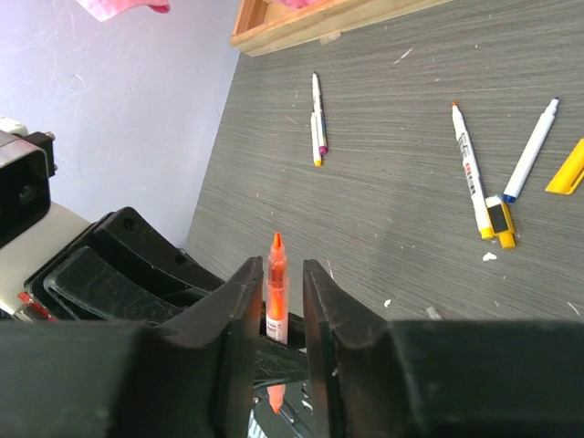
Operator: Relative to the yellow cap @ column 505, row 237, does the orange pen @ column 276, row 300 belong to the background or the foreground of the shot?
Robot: The foreground.
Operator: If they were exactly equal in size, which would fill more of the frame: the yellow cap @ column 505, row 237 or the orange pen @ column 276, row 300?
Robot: The orange pen.
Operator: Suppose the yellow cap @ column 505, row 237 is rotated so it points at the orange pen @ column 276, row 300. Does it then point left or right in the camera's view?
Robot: Left.
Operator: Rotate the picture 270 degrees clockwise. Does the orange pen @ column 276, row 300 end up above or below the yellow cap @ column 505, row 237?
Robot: Below.
